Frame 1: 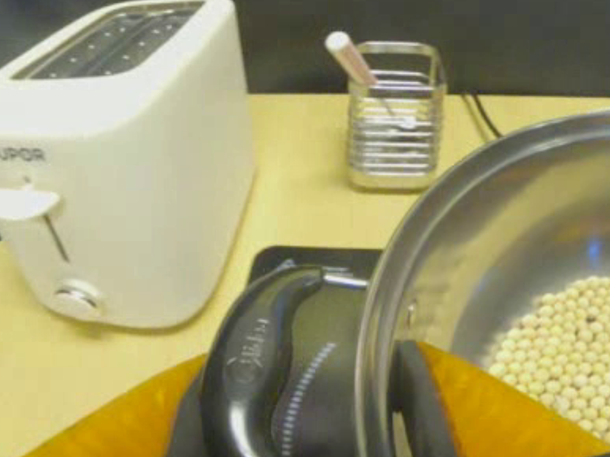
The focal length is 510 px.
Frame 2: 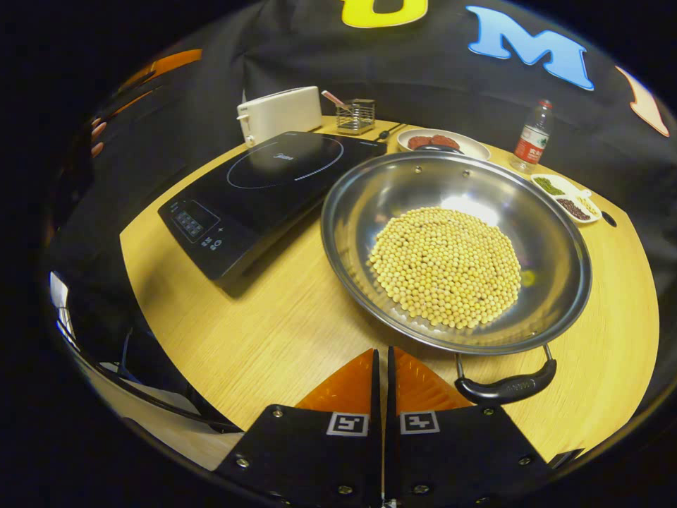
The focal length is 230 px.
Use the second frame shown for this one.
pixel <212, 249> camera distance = 20.7 centimetres
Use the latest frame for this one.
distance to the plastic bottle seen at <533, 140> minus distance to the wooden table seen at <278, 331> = 8.1 centimetres
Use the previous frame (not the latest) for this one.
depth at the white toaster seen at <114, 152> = 21.8 centimetres
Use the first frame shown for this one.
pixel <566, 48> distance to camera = 52.2 centimetres
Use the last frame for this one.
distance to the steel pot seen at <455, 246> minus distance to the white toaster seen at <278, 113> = -19.7 centimetres
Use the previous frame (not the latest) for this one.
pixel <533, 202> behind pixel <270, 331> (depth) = 8.6 centimetres
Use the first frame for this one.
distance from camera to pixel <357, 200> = 42.8 centimetres
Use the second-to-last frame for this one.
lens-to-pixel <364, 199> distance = 42.9 centimetres
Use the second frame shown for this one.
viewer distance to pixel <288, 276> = 23.6 centimetres
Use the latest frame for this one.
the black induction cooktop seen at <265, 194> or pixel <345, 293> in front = Pixel <345, 293>
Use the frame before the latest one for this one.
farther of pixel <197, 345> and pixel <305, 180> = Pixel <305, 180>
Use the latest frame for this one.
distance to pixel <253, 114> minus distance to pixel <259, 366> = 21.4 centimetres
